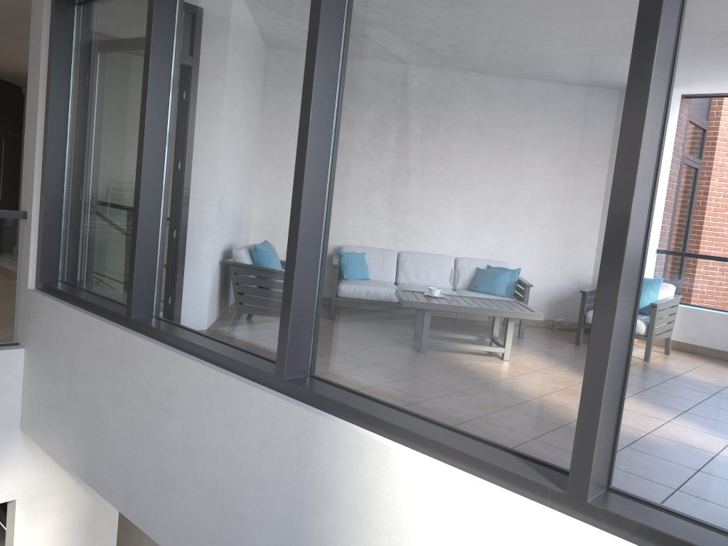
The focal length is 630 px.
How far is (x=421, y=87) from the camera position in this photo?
2189 millimetres

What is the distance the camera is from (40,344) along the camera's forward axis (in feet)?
13.1

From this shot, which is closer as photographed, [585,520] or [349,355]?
[585,520]

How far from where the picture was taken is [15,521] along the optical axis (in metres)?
4.30

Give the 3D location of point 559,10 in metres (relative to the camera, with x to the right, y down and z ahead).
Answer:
(0.57, -0.77, 1.85)

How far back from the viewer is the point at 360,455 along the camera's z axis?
2158mm

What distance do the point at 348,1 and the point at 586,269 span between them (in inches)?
55.0

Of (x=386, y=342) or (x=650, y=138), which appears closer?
(x=650, y=138)

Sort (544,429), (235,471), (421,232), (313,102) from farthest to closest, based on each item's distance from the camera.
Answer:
(235,471) > (313,102) > (421,232) > (544,429)

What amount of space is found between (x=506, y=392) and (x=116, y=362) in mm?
2216

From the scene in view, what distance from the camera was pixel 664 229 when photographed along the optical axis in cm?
166

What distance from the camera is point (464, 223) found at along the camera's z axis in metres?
2.07

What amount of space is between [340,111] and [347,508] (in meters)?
1.47

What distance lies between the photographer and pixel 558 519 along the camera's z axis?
1.68m

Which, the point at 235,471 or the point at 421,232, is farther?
the point at 235,471

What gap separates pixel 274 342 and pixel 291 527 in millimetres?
752

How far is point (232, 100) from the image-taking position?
292 centimetres

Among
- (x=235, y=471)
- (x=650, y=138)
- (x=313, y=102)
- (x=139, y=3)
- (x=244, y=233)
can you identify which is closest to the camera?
(x=650, y=138)

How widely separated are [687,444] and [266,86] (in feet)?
6.91

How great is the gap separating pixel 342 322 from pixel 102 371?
1701 millimetres

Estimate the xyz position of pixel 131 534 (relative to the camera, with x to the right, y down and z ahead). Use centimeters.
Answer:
(-260, 293, 706)

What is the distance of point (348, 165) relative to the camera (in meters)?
2.43

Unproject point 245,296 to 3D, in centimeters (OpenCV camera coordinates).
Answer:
(-54, 11, 285)
